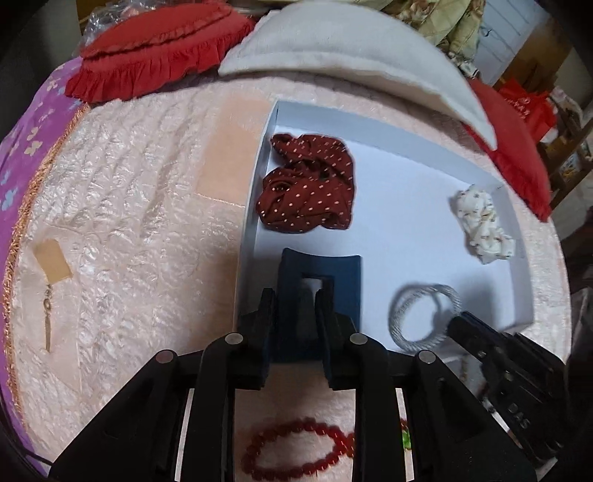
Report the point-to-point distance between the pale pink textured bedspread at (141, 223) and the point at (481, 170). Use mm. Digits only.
380
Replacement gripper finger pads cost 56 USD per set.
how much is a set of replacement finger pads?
A set costs 56 USD.
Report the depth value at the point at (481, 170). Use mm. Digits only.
215
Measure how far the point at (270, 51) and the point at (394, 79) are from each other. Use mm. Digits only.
154
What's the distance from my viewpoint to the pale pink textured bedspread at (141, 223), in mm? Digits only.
145
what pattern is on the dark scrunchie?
small light polka dots
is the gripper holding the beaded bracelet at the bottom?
No, the bracelet is lying loose on the bed cover.
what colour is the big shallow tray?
white
